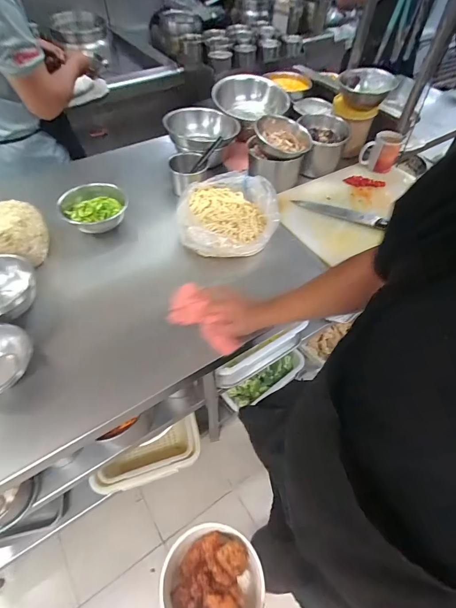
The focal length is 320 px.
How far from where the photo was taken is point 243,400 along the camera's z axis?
1.226 metres

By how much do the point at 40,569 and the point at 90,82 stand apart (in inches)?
79.15

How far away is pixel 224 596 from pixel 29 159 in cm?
137.5

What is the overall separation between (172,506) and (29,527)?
1.546ft

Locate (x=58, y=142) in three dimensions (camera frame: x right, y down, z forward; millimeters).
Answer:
(-631, -602, 1202)

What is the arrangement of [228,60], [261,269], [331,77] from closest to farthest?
[261,269]
[331,77]
[228,60]

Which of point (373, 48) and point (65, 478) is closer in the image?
point (65, 478)

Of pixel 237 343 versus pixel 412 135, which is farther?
pixel 412 135

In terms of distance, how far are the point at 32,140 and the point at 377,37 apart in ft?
3.868

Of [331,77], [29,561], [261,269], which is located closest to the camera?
[261,269]

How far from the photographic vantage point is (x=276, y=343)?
36.97 inches

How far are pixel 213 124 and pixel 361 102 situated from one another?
509 millimetres

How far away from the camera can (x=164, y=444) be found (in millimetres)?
1123

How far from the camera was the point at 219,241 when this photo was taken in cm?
77.1

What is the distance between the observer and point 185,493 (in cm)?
125.9

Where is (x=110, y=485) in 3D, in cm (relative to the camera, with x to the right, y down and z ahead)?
(-36.0, 55.8, 99.2)

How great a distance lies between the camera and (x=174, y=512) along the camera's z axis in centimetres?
123.0

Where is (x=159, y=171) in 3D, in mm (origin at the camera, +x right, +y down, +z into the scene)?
(-263, -511, 1245)

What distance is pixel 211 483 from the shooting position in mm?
1290

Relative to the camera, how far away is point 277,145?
0.939m

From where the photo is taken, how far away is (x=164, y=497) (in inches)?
48.60

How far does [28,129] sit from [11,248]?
1.995ft
